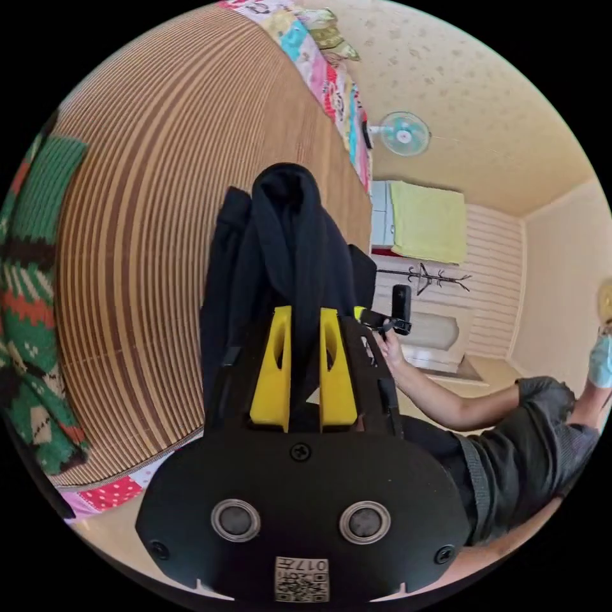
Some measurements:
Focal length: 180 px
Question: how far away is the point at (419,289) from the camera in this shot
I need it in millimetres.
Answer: Along the camera's viewing axis, the point at (419,289) is 2258 millimetres out.

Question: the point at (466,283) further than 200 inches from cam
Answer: No

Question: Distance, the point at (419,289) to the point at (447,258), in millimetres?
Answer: From the point at (419,289) to the point at (447,258) it is 593 millimetres.

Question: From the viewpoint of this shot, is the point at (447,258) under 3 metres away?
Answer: Yes

